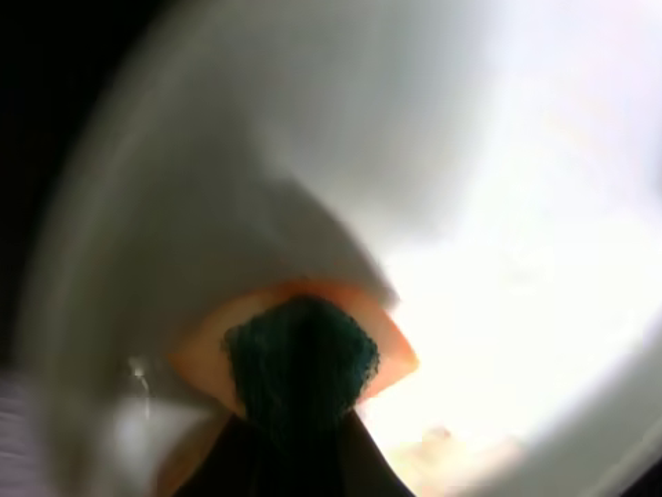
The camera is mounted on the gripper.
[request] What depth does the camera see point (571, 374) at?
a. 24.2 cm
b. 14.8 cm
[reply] b
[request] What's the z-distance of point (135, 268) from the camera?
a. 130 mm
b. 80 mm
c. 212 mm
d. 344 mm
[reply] b
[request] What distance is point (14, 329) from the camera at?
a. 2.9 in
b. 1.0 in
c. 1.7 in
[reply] a
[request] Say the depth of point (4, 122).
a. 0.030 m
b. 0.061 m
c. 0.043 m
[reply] b
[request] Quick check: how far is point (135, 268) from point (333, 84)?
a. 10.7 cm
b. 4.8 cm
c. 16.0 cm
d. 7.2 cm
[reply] b
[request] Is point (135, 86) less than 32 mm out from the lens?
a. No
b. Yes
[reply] a
